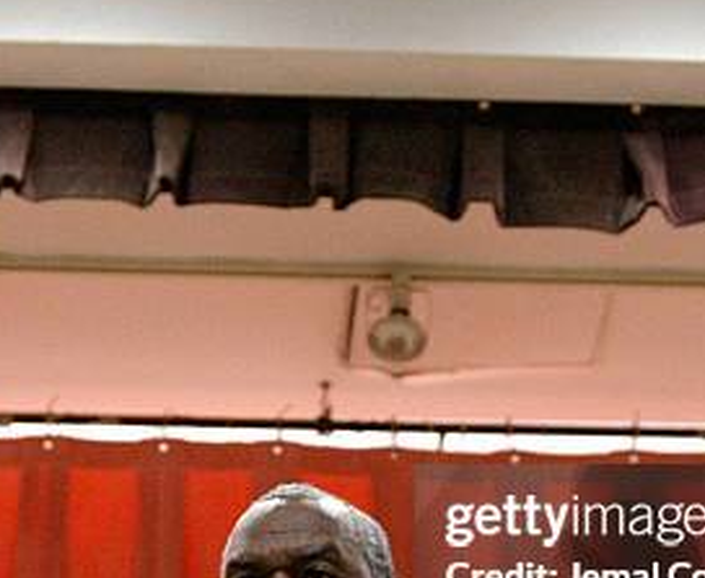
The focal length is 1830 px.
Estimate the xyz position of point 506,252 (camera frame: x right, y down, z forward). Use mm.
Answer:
(295, -69, 3532)

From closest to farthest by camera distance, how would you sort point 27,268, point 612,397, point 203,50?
point 203,50, point 27,268, point 612,397

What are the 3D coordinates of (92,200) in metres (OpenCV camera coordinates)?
(-0.44, -0.15, 3.09)

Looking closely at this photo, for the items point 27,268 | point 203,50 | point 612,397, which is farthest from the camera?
point 612,397

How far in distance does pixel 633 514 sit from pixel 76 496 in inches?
58.8

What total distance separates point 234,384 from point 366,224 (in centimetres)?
79

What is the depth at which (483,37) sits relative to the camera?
2901 millimetres

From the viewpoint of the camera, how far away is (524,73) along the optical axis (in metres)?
2.94

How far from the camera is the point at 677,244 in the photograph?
137 inches

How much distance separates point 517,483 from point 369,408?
0.99 meters

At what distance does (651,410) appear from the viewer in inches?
165

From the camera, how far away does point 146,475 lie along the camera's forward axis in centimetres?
396

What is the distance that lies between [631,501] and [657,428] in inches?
52.4

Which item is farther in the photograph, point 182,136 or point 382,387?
point 382,387

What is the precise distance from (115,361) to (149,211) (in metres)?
0.71

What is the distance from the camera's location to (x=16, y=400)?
4.12 meters

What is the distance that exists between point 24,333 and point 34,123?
3.05ft

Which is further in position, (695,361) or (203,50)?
(695,361)

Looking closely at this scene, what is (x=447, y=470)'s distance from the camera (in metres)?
3.87

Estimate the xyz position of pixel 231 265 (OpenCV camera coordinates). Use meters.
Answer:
(-0.23, -0.04, 3.51)

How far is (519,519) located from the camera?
3.05 m

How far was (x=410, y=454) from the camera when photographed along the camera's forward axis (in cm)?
401

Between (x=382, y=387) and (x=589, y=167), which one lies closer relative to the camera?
(x=589, y=167)
